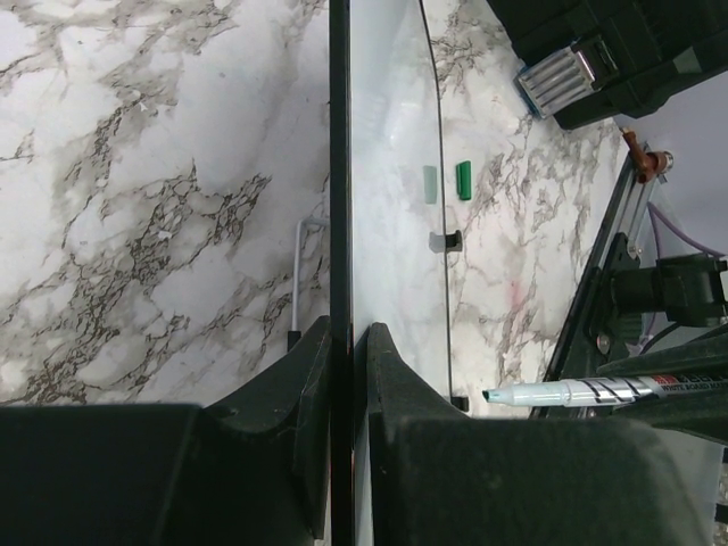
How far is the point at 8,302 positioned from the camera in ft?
0.79

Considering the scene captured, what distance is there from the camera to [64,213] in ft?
0.85

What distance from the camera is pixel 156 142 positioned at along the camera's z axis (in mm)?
294

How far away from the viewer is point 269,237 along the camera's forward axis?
13.18 inches

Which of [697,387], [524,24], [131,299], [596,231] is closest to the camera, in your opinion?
[697,387]

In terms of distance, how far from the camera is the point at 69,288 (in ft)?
0.84

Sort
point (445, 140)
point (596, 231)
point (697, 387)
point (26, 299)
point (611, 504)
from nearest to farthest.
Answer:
point (611, 504) < point (697, 387) < point (26, 299) < point (445, 140) < point (596, 231)

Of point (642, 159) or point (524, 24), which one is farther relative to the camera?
point (642, 159)

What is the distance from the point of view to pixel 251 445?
0.05 m

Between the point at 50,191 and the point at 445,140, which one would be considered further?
the point at 445,140

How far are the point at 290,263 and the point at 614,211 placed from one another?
22.21 inches

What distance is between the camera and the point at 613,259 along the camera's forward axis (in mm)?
638

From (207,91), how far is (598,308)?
21.18 inches

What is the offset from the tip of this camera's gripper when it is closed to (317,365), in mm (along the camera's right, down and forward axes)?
(-5, 1, -47)

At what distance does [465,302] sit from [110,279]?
319 millimetres

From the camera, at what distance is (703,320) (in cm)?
51.8

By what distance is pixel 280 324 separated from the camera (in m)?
0.33

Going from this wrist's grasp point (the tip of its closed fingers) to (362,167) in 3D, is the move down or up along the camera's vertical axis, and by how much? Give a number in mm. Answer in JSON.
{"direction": "up", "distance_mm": 54}

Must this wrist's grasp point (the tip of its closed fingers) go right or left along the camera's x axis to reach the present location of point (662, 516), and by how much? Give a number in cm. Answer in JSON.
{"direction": "right", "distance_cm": 2.7}

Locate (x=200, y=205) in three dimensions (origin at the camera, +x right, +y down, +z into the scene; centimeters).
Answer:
(-11.5, -5.1, 30.7)

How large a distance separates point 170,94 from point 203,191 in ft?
0.23

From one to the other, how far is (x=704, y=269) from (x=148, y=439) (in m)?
0.63

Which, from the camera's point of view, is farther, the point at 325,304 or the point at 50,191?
the point at 325,304

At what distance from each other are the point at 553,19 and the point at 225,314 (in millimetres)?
490

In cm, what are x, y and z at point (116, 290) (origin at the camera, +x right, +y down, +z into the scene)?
(-15.3, 0.7, 27.0)

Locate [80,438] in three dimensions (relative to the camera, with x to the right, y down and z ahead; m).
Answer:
(-0.022, 0.012, 0.033)

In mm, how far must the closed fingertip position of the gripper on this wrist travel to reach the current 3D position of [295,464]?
79
